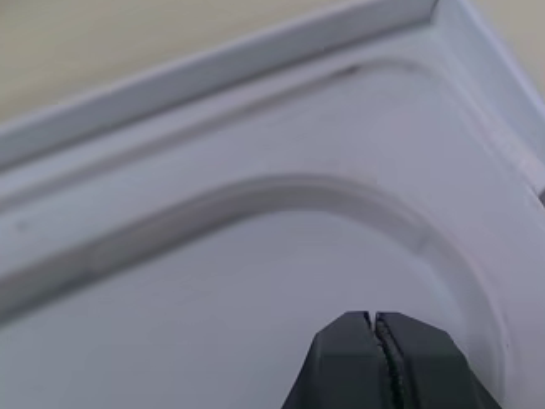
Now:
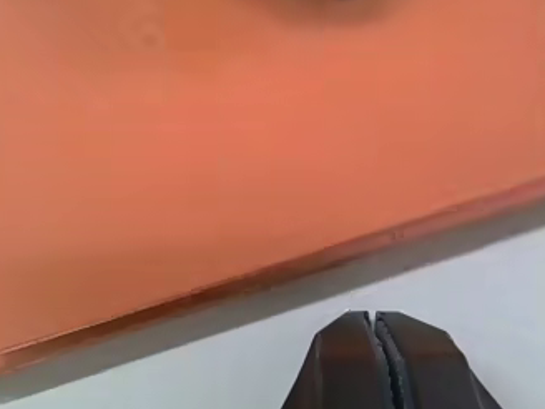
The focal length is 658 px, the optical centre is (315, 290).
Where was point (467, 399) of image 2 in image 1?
on the gripper
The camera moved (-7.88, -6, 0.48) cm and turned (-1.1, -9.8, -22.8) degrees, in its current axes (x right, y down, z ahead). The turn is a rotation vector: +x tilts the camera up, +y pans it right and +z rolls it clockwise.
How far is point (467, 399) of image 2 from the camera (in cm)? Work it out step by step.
Match in image 1: it moves with the camera, so can't triangulate
Depth by eye ≈ 7.2 cm
